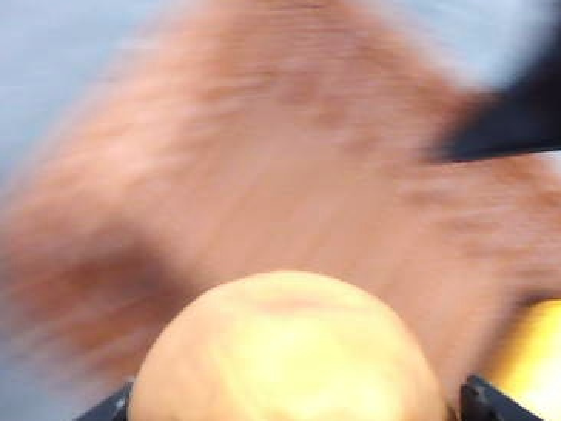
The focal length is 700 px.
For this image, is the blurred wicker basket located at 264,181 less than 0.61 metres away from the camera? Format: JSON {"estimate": true}
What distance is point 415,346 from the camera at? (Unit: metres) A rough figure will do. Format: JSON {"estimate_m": 0.12}
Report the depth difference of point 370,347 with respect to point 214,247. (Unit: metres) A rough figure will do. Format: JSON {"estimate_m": -0.29}
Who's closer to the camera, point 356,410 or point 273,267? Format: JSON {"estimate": "point 356,410"}
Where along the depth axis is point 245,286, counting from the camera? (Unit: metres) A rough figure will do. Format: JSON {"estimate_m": 0.12}
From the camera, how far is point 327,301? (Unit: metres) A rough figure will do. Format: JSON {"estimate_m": 0.11}
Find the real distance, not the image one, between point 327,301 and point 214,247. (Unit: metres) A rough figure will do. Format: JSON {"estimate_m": 0.29}
